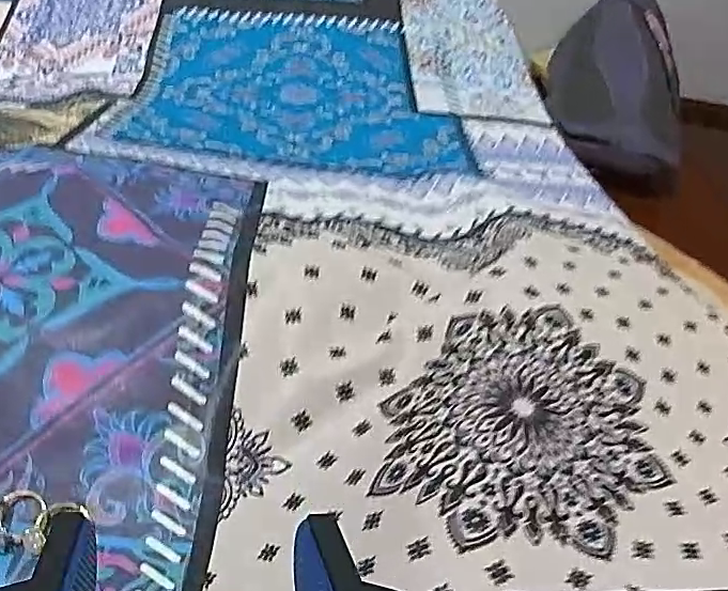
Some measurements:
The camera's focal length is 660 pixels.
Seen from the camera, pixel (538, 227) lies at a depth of 301 mm.
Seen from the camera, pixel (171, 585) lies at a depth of 190 mm.
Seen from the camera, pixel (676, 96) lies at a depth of 1314 mm.
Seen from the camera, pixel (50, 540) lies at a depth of 95 mm.
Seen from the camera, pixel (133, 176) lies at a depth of 321 mm.
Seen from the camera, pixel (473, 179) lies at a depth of 424 mm.
